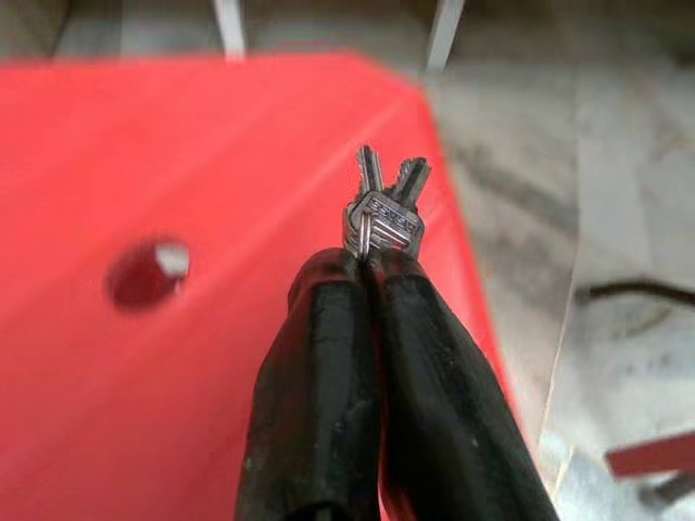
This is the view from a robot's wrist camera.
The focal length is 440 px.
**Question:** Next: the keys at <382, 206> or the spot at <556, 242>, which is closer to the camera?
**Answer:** The keys at <382, 206>

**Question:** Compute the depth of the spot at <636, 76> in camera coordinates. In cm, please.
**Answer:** 89.8 centimeters

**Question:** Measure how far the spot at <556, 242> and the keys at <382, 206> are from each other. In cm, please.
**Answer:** 69.8 centimeters

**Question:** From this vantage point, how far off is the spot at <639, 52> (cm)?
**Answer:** 93.0 centimeters

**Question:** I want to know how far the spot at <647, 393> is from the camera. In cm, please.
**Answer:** 59.2 centimeters

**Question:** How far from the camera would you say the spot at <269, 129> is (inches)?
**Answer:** 7.7 inches

